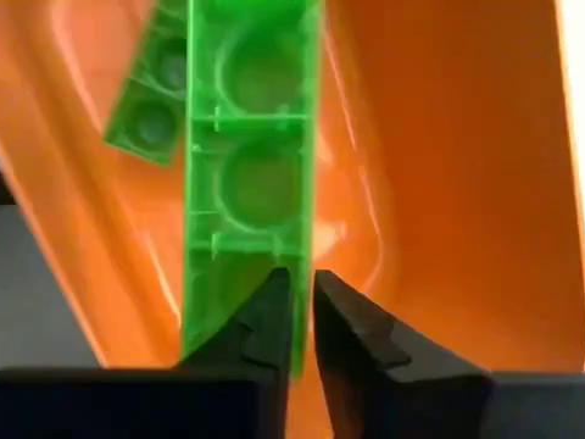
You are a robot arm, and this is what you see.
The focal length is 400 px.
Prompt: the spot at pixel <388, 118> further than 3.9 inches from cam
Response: Yep.

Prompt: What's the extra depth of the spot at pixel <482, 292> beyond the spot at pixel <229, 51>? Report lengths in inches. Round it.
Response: The camera's distance to the spot at pixel <482, 292> is greater than its distance to the spot at pixel <229, 51> by 4 inches.

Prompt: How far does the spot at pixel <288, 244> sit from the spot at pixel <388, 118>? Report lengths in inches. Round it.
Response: The vector from the spot at pixel <388, 118> to the spot at pixel <288, 244> has a length of 6 inches.

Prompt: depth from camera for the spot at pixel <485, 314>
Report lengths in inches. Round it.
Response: The spot at pixel <485, 314> is at a depth of 8 inches.

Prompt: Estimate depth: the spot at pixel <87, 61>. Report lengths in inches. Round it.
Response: The camera is separated from the spot at pixel <87, 61> by 8 inches.

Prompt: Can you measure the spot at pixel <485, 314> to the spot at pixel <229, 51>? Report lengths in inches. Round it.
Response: A straight line from the spot at pixel <485, 314> to the spot at pixel <229, 51> would be 7 inches long.

